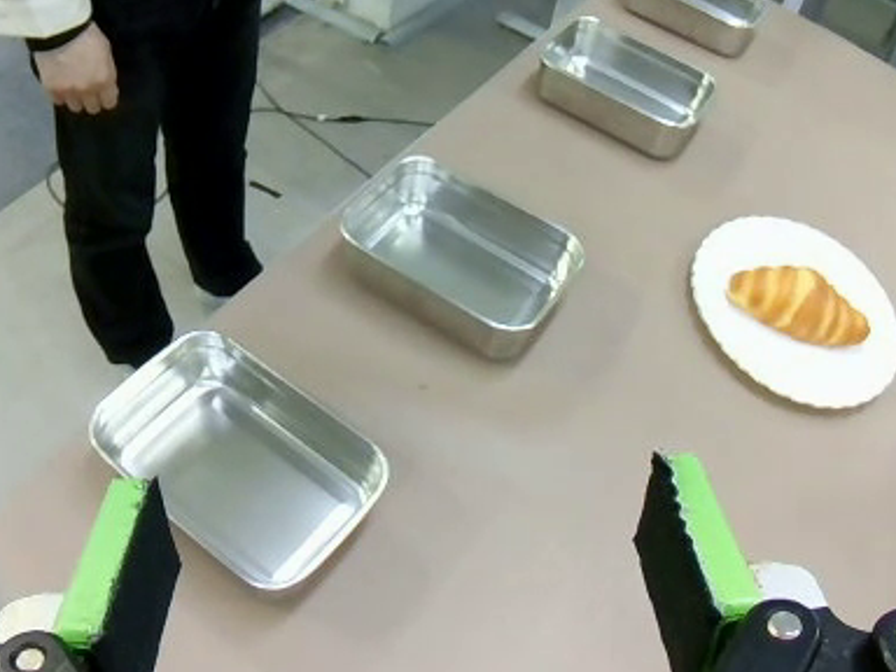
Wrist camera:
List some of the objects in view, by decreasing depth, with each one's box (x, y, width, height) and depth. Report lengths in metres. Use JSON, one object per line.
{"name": "metal tray", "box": [539, 16, 175, 143], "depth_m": 0.904}
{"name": "metal tray", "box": [341, 156, 245, 203], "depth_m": 0.723}
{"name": "croissant", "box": [728, 266, 142, 82], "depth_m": 0.675}
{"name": "metal tray", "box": [89, 331, 298, 259], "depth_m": 0.590}

